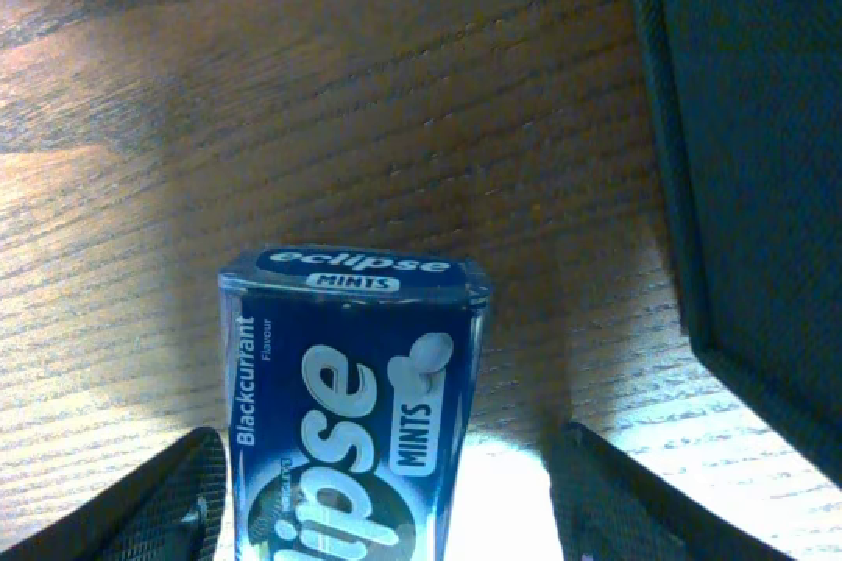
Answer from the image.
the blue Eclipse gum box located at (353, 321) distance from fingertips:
0.040 m
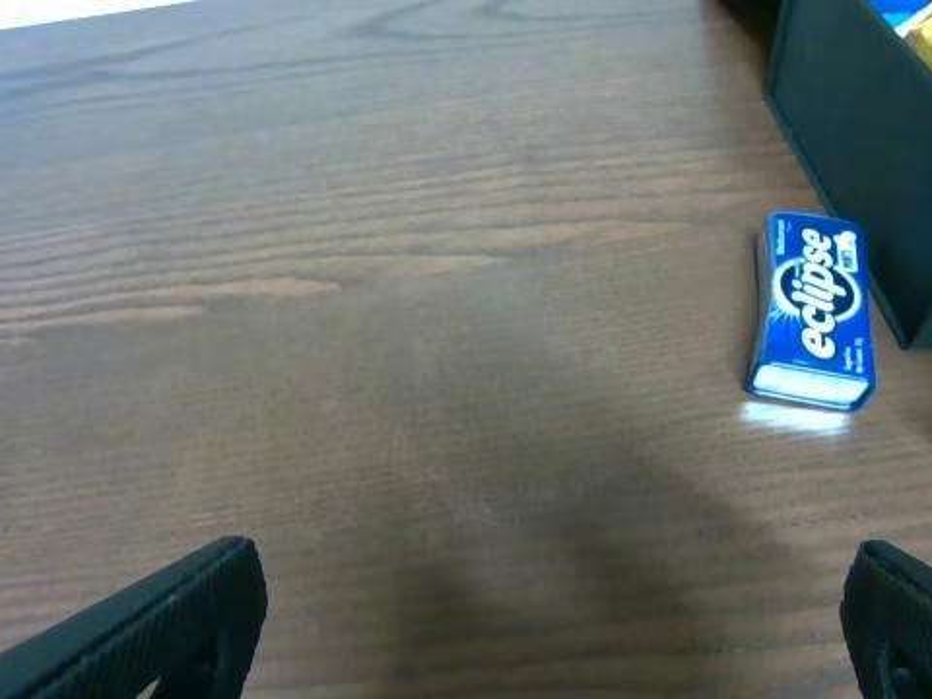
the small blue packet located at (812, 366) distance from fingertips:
0.148 m
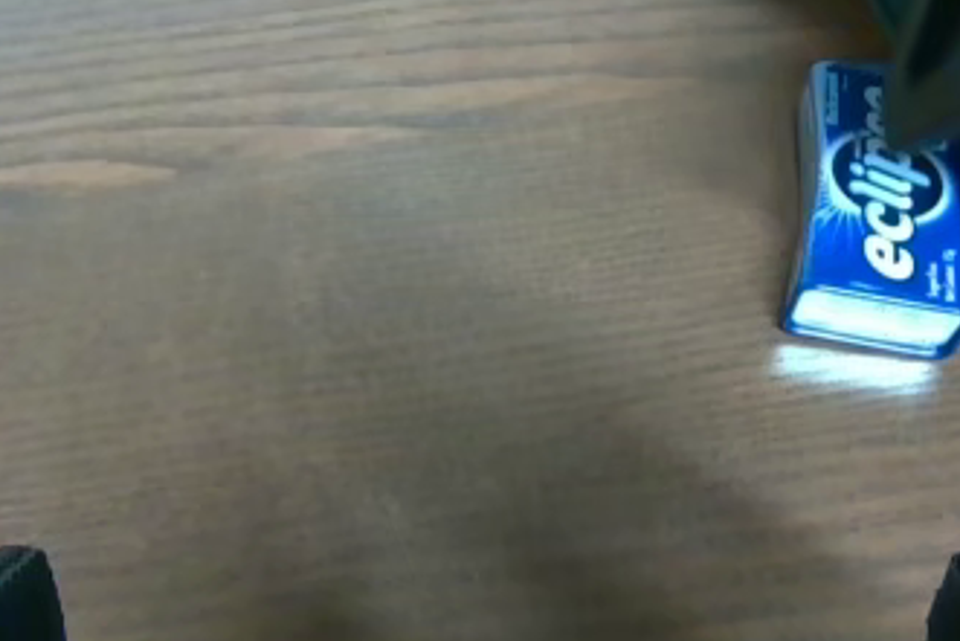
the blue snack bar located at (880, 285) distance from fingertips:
0.151 m
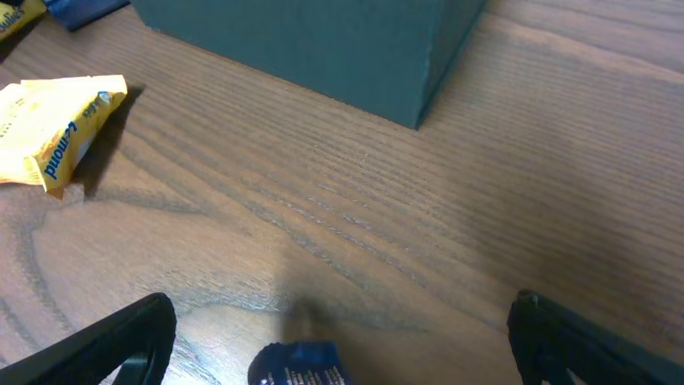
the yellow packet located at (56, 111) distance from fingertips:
0.181 m
